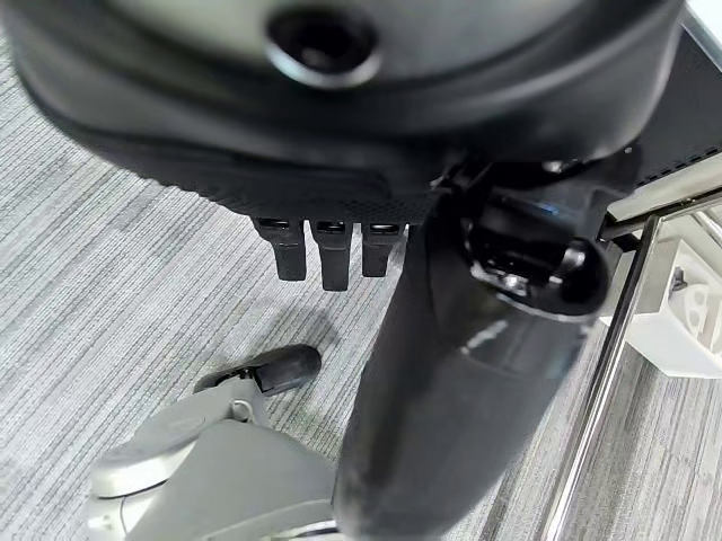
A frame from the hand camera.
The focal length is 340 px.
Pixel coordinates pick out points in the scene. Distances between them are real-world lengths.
Input: Distance between the spot at pixel (44, 371) and the spot at pixel (183, 219) please
Output: Straight line: 29.3 cm.
Input: Range to the spot at pixel (376, 315)?
Output: I'd estimate 62.7 cm.
Input: Please give distance of the spot at pixel (253, 312) from the spot at pixel (258, 413).
Output: Looks like 30.0 cm.
Input: How far into the scene is the spot at pixel (44, 371), counting from the camera?
Output: 48.9 cm from the camera.
Input: Report the depth value at the spot at pixel (253, 312).
Output: Depth: 57.6 cm.
Input: The spot at pixel (163, 451) — depth?
Output: Depth: 20.7 cm.
